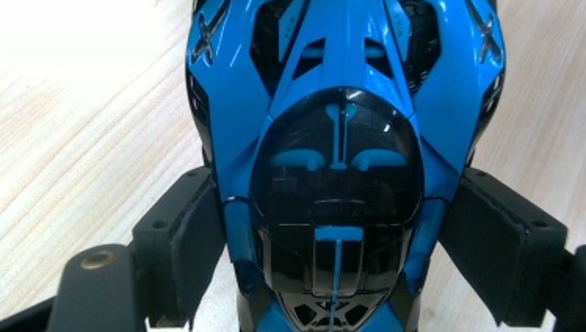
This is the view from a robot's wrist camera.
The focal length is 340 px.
Query: What is the depth value of the glossy blue-and-black toy car seen at <343, 132>, in m? Leave out the unit.
Result: 0.071
Query: What is the depth value of the dark tinted canopy seen at <336, 163>, in m? Leave out the unit.
Result: 0.073
Query: What is the depth value of pixel <132, 188>, in m? Leave out the unit.
Result: 0.193
Query: What is the depth value of pixel <400, 83>, in m? Leave out the unit.
Result: 0.068
Query: What is the depth value of pixel <469, 298>, in m? Leave out the unit.
Result: 0.173
Query: What is the depth value of pixel <253, 88>, in m? Leave out the unit.
Result: 0.071
Query: Estimate the real-world distance between the glossy blue-and-black toy car seen at <343, 132> and the dark tinted canopy seen at <336, 163>. Answer in m. Leave out the unit.
Result: 0.007
